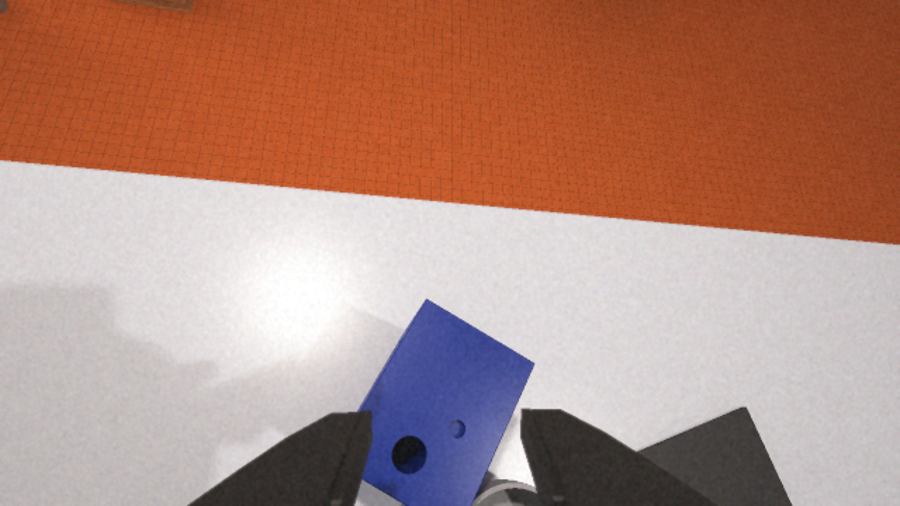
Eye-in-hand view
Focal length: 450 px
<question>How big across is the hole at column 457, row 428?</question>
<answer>0.6 cm</answer>
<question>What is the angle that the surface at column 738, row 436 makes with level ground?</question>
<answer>0 deg</answer>
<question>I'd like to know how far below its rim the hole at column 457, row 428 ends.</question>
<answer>0.3 cm</answer>
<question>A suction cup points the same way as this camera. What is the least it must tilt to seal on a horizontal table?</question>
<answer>23 deg</answer>
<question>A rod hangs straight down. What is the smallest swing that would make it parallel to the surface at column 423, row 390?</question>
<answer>90 deg</answer>
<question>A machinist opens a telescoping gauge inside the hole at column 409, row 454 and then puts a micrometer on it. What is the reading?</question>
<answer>1.2 cm</answer>
